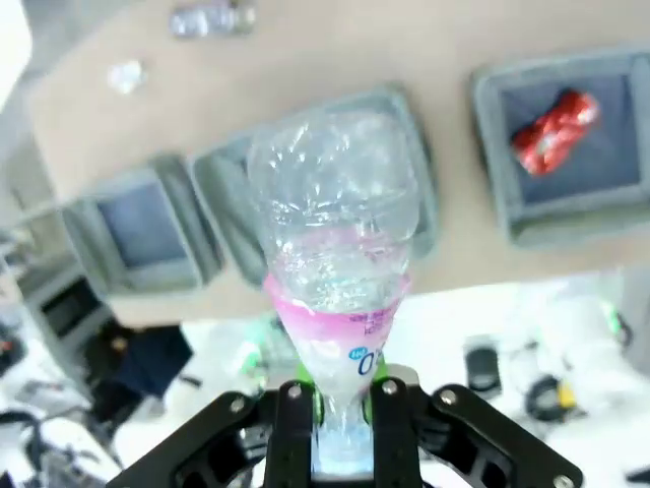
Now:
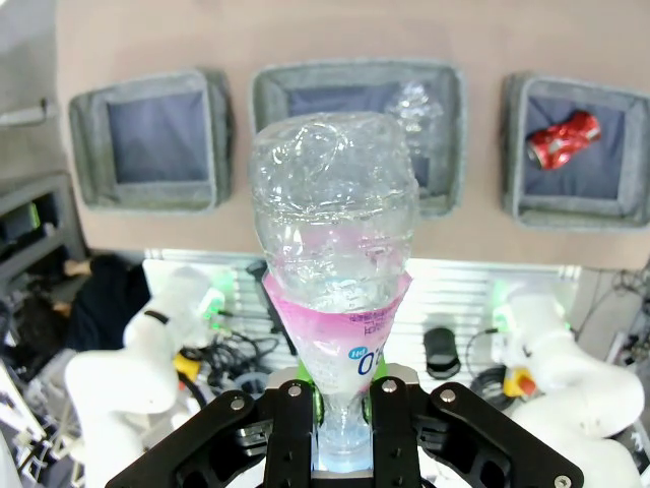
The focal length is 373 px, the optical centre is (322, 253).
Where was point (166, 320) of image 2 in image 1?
[200, 384]
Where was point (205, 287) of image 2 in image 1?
[238, 343]
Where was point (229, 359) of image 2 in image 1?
hidden
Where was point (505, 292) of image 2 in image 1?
[543, 299]
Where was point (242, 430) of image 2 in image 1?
on the gripper
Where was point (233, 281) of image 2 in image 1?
[264, 332]
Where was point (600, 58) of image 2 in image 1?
[579, 15]
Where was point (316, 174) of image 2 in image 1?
moved
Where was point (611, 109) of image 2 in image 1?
[609, 75]
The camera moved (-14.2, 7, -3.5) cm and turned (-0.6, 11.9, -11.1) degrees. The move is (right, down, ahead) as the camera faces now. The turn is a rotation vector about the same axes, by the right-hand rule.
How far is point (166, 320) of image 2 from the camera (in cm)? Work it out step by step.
Match in image 1: (200, 384)
Lens distortion: too large to triangulate
Depth by eye ≈ 70.8 cm
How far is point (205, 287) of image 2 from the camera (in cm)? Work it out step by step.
Match in image 1: (238, 343)
Lens distortion: small
With the camera's turn undone = (238, 343) rotated by (0.6, -11.9, 11.1) degrees = (135, 319)
Parallax in x = 135 - 205 = -70 px
Pixels from centre = 135 - 322 = -187 px
Depth = (focal length · move right - pixels from centre · move ahead) / parallax = (373 · (-14.2) - (-187) · (-3.5)) / (-70) = (-5296.6 - 654.5) / (-70) = -5951.1 / (-70) = 85.0 cm
